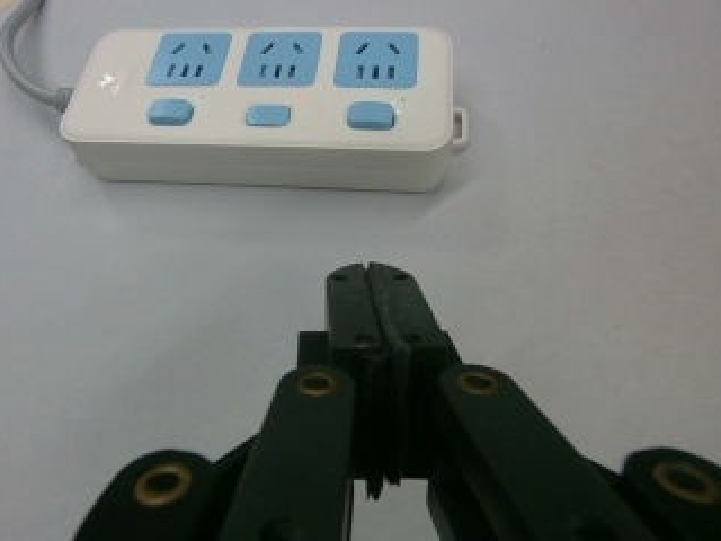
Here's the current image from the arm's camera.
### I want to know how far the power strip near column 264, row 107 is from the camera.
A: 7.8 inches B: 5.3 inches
A

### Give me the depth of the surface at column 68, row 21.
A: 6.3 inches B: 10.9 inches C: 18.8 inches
B

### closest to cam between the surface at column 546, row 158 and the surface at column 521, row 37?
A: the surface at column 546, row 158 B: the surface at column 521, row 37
A

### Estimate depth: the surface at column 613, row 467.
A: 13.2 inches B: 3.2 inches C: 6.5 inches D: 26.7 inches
C

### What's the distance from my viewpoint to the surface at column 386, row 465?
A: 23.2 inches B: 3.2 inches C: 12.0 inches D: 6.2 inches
B

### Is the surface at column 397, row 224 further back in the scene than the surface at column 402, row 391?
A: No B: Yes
B

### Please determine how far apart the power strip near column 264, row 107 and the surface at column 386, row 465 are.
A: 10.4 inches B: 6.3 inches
B

